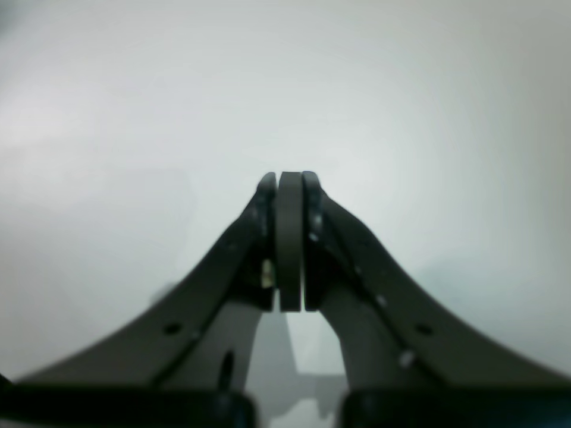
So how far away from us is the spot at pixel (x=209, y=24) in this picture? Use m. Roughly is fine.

Depth: 0.19 metres.

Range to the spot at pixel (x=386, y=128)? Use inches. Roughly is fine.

It's roughly 8 inches from the lens.

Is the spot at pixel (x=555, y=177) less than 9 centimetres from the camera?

no

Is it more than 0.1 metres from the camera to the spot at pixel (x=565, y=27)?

yes

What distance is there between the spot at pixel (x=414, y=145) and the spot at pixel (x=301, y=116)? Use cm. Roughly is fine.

roughly 7 centimetres

